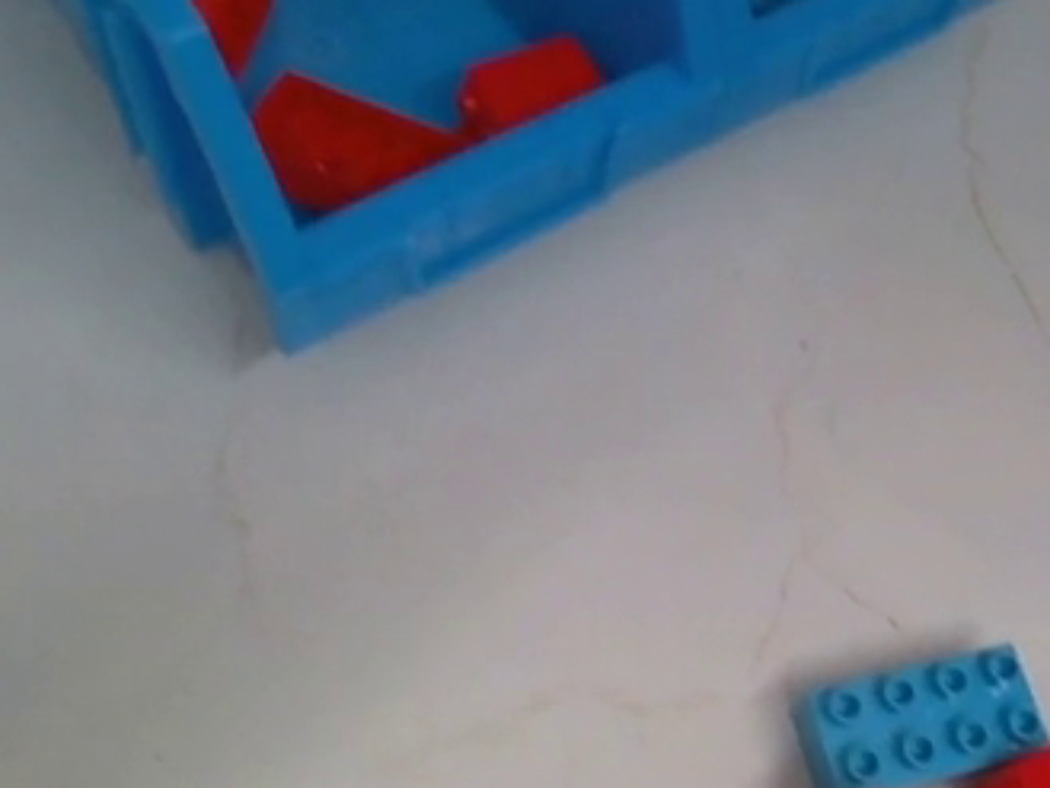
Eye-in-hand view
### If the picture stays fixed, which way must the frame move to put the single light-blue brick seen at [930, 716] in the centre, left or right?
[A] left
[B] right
B

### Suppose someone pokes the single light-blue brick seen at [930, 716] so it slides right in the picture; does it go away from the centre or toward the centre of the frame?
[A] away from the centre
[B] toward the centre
A

